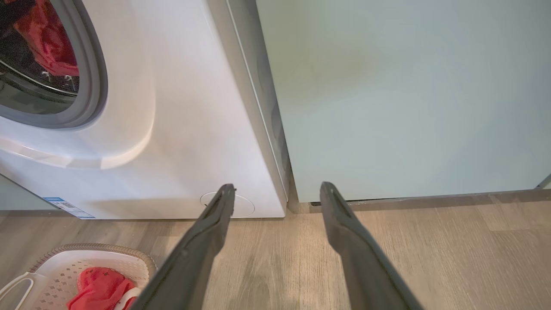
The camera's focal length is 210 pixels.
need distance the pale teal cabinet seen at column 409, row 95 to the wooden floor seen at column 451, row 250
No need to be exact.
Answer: I'd say 344 mm.
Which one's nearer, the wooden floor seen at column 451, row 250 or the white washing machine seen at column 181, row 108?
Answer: The closer one is the white washing machine.
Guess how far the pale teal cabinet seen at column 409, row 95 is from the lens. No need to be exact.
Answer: That's 224 mm.
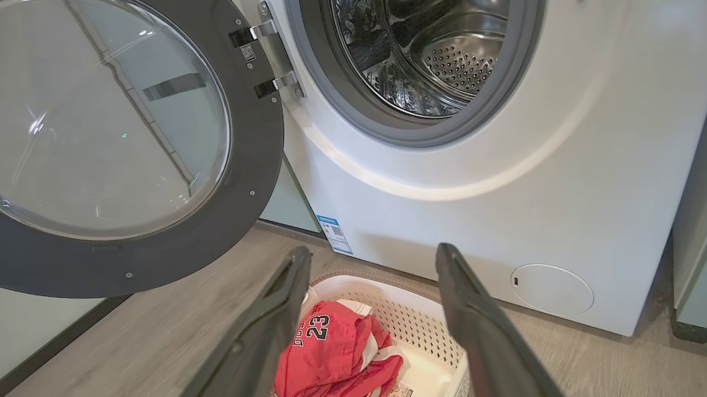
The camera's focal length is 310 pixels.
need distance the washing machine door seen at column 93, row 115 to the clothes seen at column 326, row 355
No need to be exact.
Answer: I'd say 420 mm.
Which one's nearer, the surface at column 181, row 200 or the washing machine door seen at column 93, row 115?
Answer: The closer one is the washing machine door seen at column 93, row 115.
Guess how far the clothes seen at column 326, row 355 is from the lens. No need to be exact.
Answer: That's 417 mm.
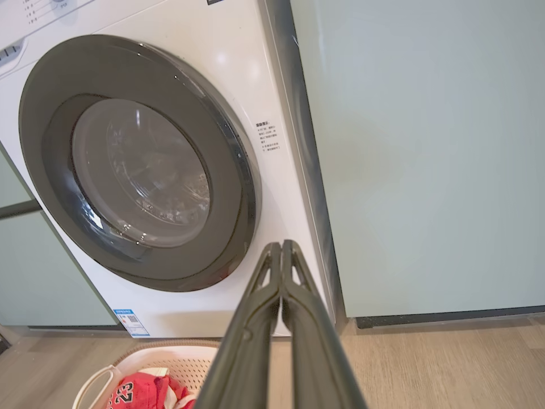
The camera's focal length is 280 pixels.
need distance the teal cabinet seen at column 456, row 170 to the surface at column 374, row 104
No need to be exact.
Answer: I'd say 173 mm.
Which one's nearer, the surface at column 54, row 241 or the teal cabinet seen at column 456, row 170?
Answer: The closer one is the teal cabinet seen at column 456, row 170.
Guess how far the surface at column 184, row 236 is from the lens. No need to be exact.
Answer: That's 597 mm.
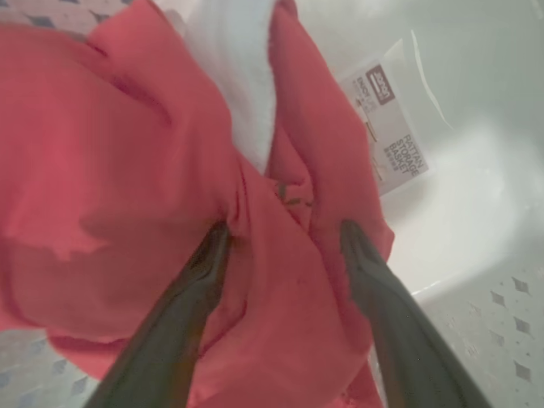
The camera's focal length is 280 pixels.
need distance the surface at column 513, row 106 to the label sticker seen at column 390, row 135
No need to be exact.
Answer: I'd say 56 mm.
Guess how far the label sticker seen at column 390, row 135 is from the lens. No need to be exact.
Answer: That's 135 mm.
